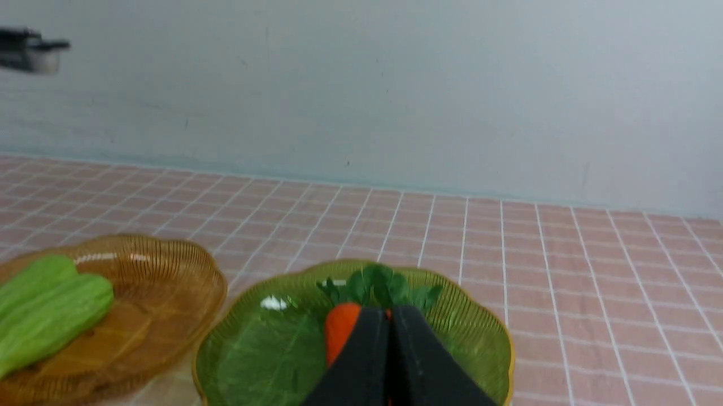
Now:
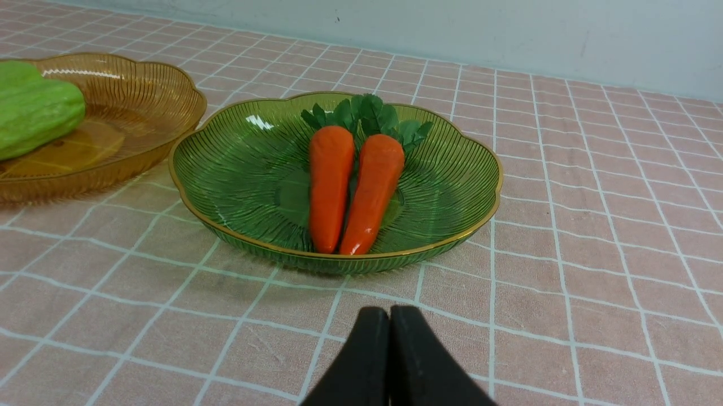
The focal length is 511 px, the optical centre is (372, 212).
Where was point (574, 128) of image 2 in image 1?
[583, 268]
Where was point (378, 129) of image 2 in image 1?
[390, 300]
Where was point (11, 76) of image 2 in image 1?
[46, 278]
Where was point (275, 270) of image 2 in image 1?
out of view
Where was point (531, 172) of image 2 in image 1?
[544, 327]
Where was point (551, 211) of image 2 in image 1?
[566, 378]
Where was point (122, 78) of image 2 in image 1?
[148, 258]
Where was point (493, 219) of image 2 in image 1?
[512, 394]
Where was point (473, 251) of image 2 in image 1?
out of view
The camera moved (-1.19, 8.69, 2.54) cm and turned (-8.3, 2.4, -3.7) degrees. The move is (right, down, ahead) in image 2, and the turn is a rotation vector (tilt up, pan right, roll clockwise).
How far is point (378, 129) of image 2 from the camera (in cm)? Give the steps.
In image 1: (390, 300)
Lens distortion: small
Without the rotation = (390, 300) rotated by (8.3, -2.4, 3.7) degrees = (365, 225)
Parallax in y = 225 - 129 = 96 px
Pixels from centre = 225 - 212 = 13 px
Depth = (focal length * move down - pixels from centre * move ahead) / parallax = (511 * 8.69 - 13 * 2.54) / 96 = (4440.59 - 33.02) / 96 = 4407.57 / 96 = 45.9 cm
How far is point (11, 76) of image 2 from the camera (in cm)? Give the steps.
In image 1: (46, 278)
Lens distortion: small
Without the rotation = (46, 278) rotated by (8.3, -2.4, 3.7) degrees = (16, 182)
Parallax in y = 182 - 76 = 106 px
Pixels from centre = 182 - 212 = -30 px
Depth = (focal length * move down - pixels from centre * move ahead) / parallax = (511 * 8.69 - (-30) * 2.54) / 106 = (4440.59 - (-76.2)) / 106 = 4516.79 / 106 = 42.6 cm
